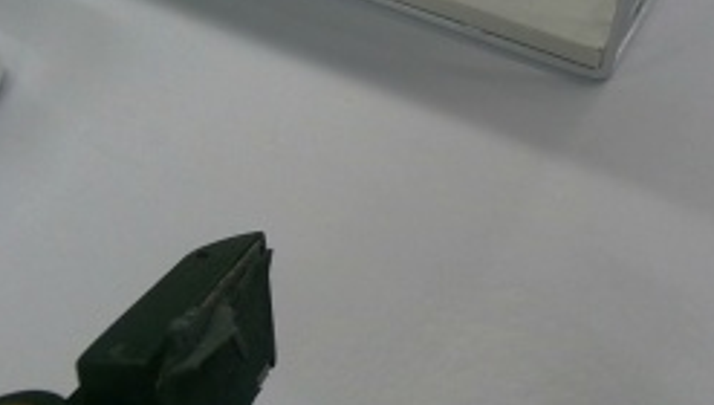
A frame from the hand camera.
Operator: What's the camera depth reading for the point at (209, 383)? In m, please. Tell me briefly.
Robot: Roughly 0.08 m from the viewpoint.
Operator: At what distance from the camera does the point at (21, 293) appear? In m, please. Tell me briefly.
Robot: Roughly 0.23 m.
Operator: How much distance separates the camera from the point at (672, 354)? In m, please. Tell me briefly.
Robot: 0.18 m.
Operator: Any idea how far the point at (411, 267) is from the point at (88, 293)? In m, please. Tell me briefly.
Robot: Close to 0.11 m.
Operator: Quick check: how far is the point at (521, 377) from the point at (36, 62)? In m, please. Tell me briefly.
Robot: approx 0.24 m
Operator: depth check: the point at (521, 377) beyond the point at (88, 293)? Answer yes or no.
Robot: no
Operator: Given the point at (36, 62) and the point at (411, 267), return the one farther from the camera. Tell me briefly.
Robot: Probably the point at (36, 62).
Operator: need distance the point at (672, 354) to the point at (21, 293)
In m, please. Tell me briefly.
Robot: Around 0.21 m.
